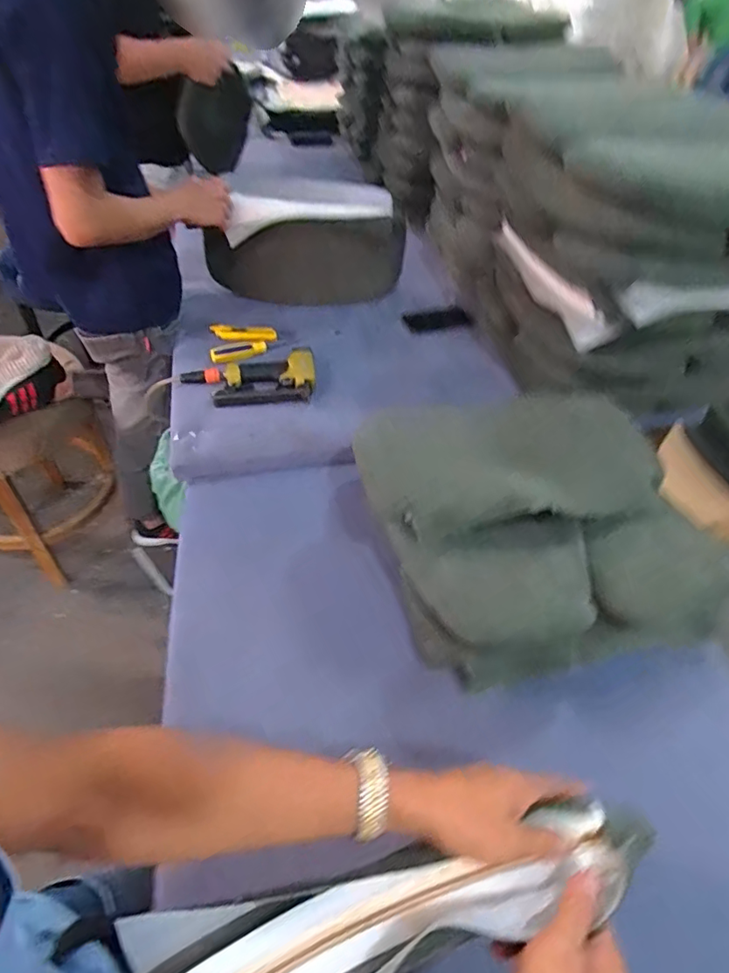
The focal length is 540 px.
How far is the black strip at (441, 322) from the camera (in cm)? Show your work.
Edge pixels: (405, 325), (469, 315)
Physical size ≈ 14.7 cm
Size in pixels = √((469 - 405)² + (325 - 315)²) = 65 px
Distance = focal length × physical size / size in pixels = 540 × 14.7 / 65 = 122.1 cm
